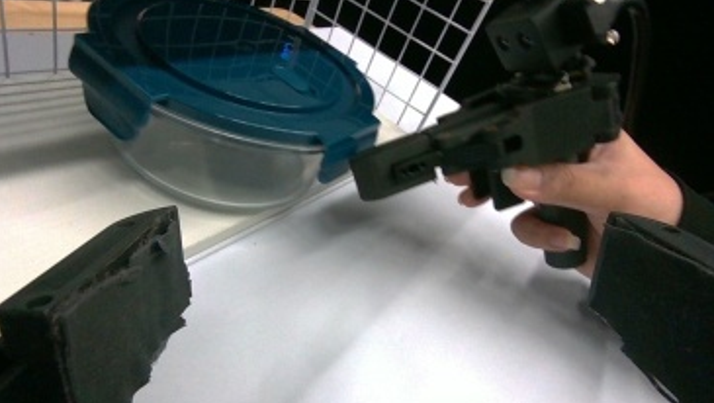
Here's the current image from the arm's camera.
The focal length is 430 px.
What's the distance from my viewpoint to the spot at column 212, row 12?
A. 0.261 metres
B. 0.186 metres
A
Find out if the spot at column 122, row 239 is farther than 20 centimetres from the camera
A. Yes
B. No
B
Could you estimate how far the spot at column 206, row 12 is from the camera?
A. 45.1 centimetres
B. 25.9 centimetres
B
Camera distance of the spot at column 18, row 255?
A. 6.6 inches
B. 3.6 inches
A
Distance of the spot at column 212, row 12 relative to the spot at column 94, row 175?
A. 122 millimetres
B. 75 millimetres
A
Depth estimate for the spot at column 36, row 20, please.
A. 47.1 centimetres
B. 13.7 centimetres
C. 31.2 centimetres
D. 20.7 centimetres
C
